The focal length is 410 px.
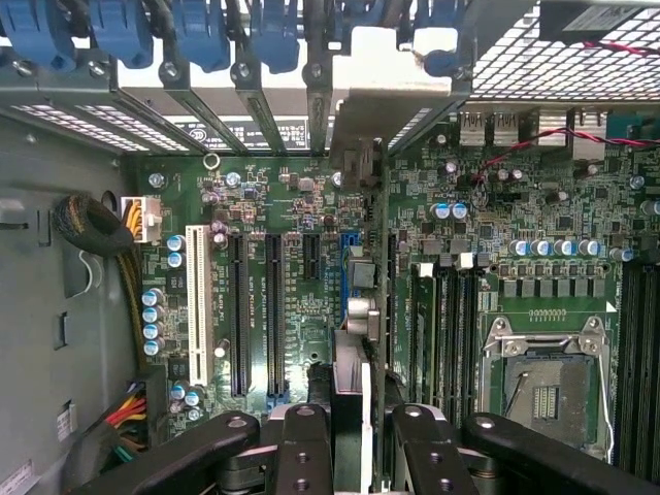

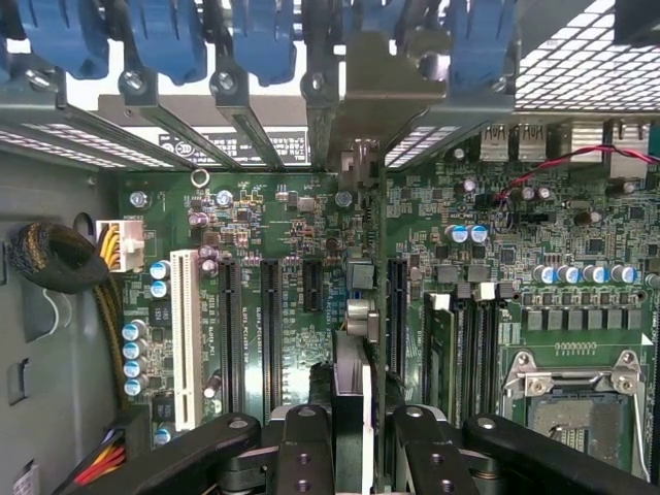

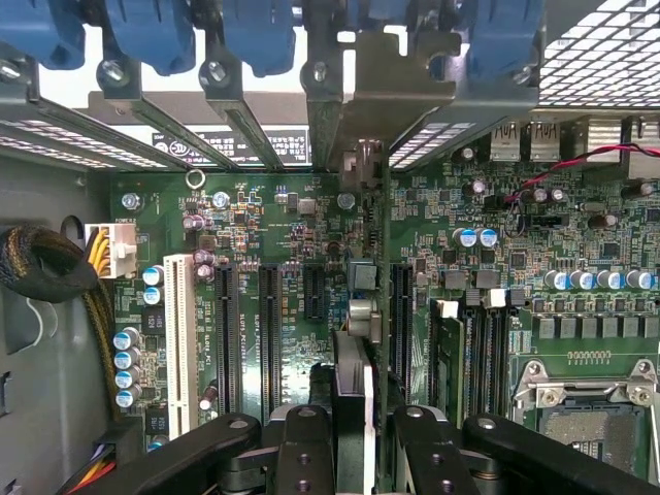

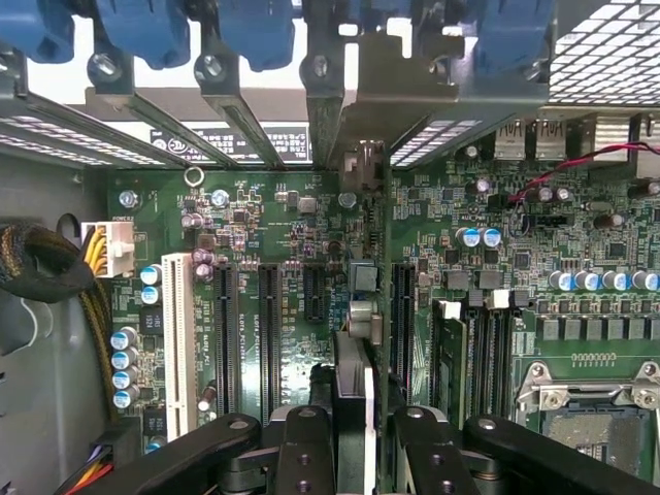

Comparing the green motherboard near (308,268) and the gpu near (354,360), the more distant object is the green motherboard.
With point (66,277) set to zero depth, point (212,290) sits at 4.9 centimeters.
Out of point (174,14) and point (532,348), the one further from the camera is point (532,348).
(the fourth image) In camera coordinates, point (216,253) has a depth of 18.7 centimeters.
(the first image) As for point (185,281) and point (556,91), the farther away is point (185,281).
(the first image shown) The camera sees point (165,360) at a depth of 22.7 centimeters.
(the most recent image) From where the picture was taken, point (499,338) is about 19.2 centimeters away.
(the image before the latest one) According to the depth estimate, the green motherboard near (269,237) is 19.1 centimeters from the camera.
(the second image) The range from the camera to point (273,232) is 20.0 centimeters.
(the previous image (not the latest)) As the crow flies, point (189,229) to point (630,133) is 19.2 centimeters.
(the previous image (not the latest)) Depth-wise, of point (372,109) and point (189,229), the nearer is point (372,109).
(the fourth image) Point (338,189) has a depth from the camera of 18.7 centimeters.
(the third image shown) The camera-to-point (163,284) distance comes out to 18.7 centimeters.
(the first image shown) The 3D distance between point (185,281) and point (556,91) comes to 20.3 centimeters.
